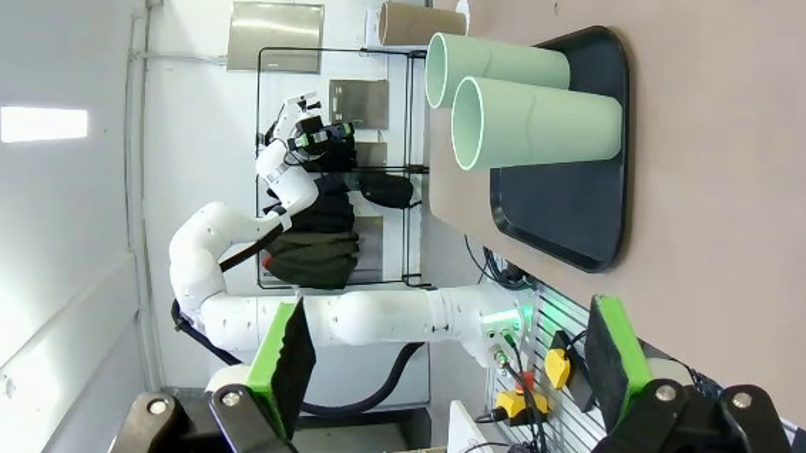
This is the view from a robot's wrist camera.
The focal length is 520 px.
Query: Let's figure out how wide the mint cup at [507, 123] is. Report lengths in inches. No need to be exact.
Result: Close to 3 in.
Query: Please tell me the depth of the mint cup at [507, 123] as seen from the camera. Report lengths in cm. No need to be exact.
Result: The camera is 44 cm from the mint cup at [507, 123].
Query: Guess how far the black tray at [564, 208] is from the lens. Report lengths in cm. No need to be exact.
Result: Somewhere near 61 cm.
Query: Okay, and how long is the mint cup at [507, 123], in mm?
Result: Looks like 170 mm.
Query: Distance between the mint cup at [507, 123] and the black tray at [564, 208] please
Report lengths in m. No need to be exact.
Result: About 0.21 m, straight-line.
